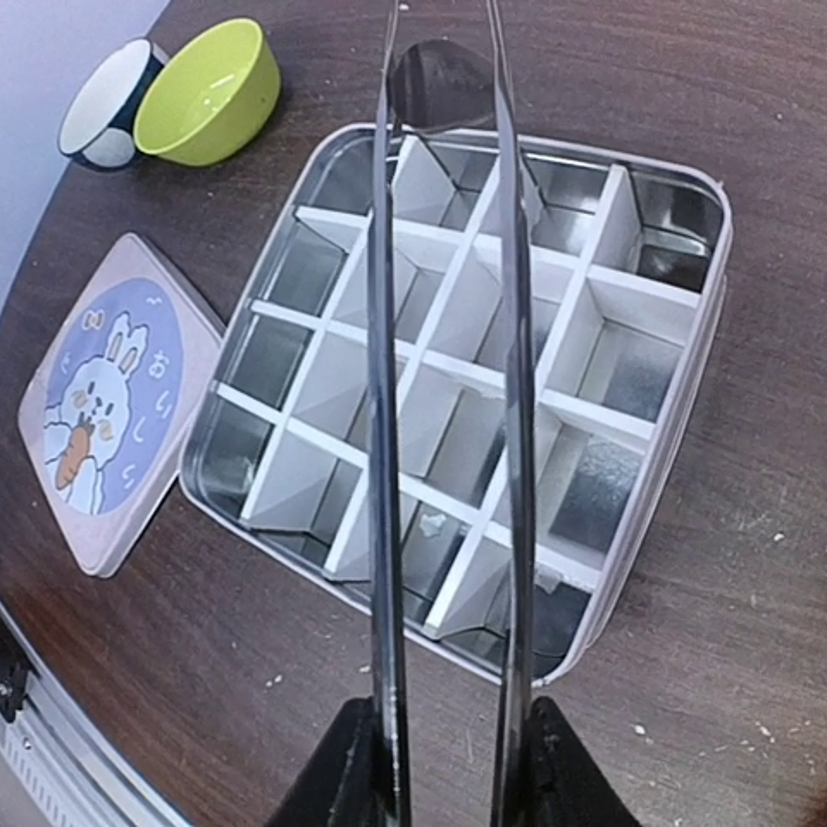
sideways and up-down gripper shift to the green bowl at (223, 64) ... Left by 161 millimeters; up by 173 millimeters
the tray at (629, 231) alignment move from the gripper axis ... Right by 71 millimeters; up by 64 millimeters
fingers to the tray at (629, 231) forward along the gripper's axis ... 161 millimeters
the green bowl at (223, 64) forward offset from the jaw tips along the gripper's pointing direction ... 360 millimeters
